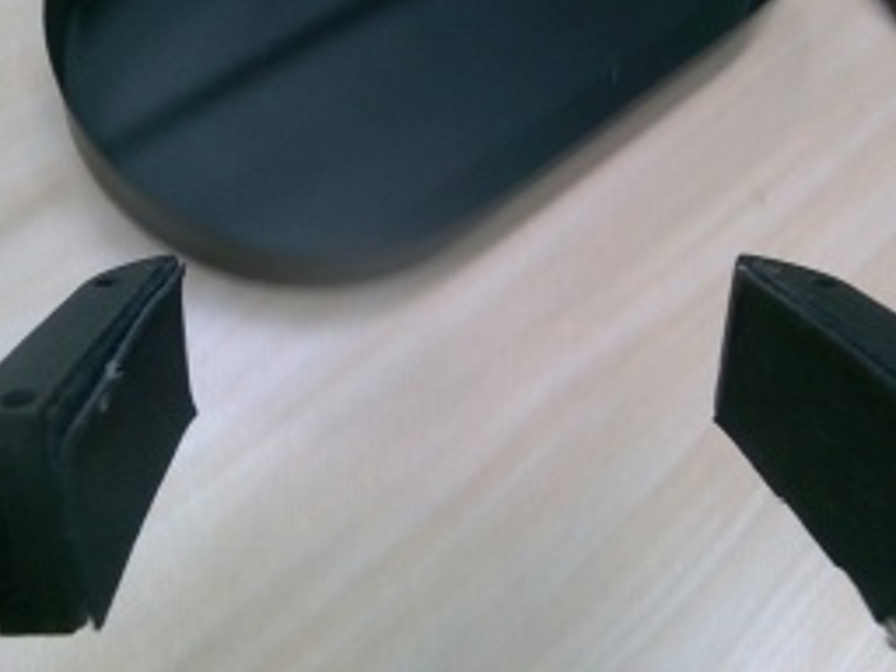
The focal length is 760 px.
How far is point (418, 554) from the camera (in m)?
0.205
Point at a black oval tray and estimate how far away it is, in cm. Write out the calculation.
Location: (365, 12)
Edge pixels: (54, 56), (691, 56)
Span in pixels = 691 - 54 = 637 px
True span: about 22.6 cm
Distance = focal length * true span / span in pixels = 760 * 22.6 / 637 = 27.0 cm
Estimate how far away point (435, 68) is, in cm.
26.2
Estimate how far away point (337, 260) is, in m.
0.199
